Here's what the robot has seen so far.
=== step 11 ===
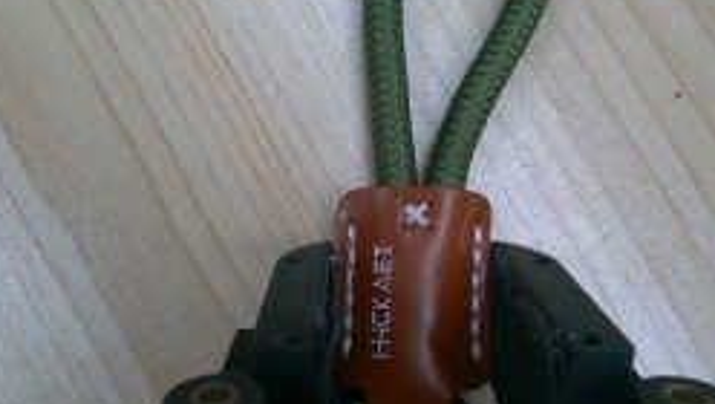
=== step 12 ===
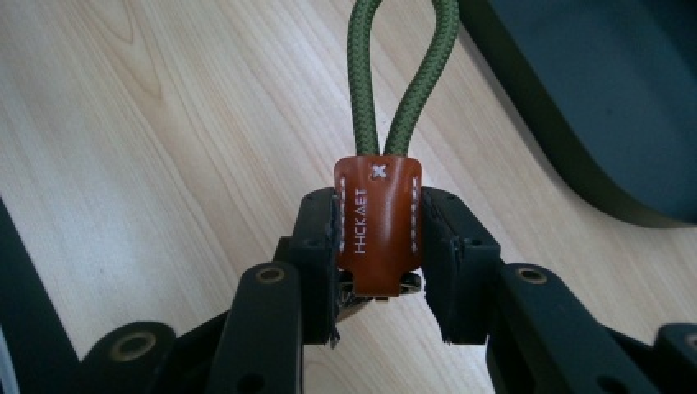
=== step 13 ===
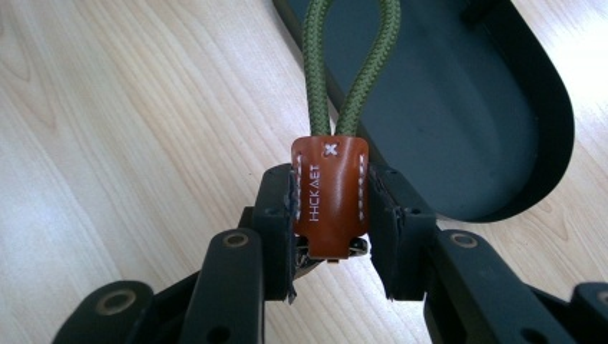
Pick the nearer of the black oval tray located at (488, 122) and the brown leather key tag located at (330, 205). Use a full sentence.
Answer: Of the brown leather key tag located at (330, 205) and the black oval tray located at (488, 122), the one nearer the lens is the brown leather key tag.
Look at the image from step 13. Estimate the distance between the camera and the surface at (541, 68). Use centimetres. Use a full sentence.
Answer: From where the picture was taken, the surface at (541, 68) is about 23.5 cm away.
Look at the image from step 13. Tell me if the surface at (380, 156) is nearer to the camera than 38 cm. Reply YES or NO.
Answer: YES.
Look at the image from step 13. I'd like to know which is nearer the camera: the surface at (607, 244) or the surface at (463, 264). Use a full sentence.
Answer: In the comparison between the surface at (607, 244) and the surface at (463, 264), the closer to the camera is the surface at (463, 264).
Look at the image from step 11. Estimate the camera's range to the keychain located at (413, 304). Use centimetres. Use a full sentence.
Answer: As far as I can tell, the keychain located at (413, 304) is 8.3 cm from the camera.
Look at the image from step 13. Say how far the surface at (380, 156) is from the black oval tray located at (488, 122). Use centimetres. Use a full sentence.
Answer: Going straight from the surface at (380, 156) to the black oval tray located at (488, 122) covers 10.9 cm.
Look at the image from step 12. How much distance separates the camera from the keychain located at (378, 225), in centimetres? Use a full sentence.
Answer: The camera sees the keychain located at (378, 225) at a depth of 9.2 cm.
